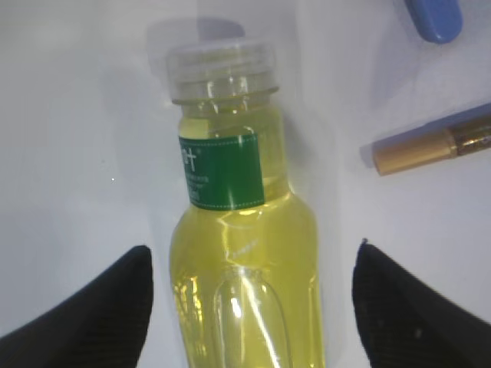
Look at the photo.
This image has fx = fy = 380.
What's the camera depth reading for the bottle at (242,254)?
5.3 in.
